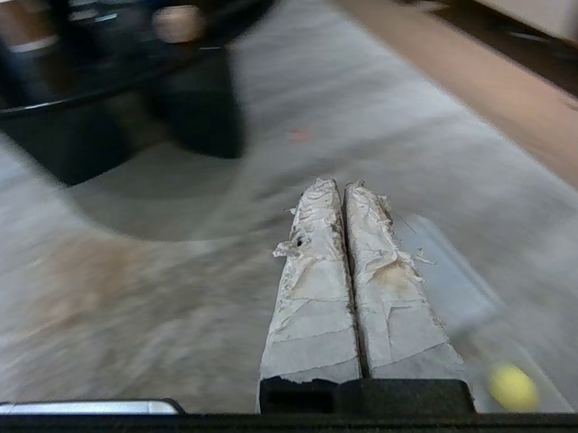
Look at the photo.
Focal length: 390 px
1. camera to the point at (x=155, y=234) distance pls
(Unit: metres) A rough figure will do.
1.00 metres
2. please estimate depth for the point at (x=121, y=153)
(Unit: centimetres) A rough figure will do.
120 centimetres
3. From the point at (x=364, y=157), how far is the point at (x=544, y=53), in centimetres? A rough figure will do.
86 centimetres
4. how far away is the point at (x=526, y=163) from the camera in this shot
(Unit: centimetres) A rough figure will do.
100 centimetres
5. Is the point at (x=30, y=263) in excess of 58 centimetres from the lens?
yep
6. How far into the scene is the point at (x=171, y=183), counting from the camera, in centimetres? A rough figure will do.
113 centimetres
